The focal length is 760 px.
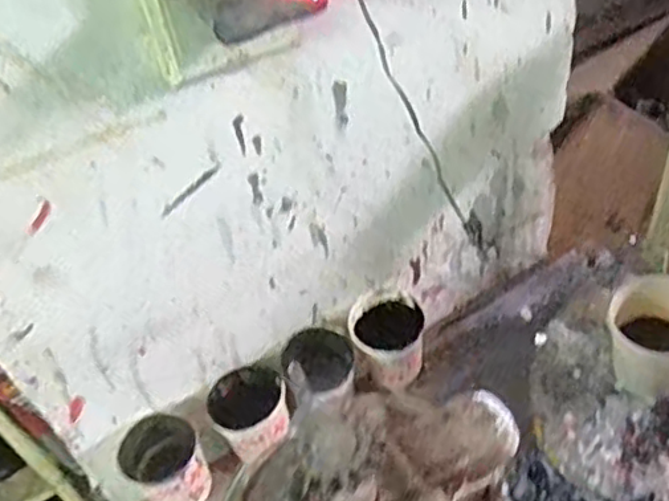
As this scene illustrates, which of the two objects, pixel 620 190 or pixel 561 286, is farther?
pixel 620 190

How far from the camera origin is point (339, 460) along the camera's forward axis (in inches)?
10.46

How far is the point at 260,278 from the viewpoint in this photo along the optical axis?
647 millimetres

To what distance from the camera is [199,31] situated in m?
0.451

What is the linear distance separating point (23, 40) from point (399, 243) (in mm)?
368

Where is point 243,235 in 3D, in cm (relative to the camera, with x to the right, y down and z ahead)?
(-7.2, -1.2, 60.8)

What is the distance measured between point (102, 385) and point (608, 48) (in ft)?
3.446

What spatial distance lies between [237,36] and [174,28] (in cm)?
5.6

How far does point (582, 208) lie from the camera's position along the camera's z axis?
1.132m

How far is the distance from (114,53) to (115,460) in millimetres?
377

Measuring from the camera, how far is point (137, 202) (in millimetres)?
543

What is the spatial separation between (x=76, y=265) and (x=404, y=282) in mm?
314

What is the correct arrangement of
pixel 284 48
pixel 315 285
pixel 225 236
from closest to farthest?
pixel 284 48, pixel 225 236, pixel 315 285

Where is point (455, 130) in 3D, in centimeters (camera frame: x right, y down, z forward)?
(10.2, -10.1, 63.7)

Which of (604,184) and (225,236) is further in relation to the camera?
(604,184)

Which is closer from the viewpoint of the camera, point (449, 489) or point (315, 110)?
point (449, 489)

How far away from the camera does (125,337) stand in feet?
2.025

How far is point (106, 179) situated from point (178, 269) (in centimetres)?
10.7

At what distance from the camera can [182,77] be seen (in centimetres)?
46.6

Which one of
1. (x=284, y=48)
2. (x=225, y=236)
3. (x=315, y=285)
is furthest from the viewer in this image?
(x=315, y=285)

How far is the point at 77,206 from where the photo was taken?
52.1 cm

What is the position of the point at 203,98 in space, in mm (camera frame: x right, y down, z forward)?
(-86, -100, 511)

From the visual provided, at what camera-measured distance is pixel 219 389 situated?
0.699 meters
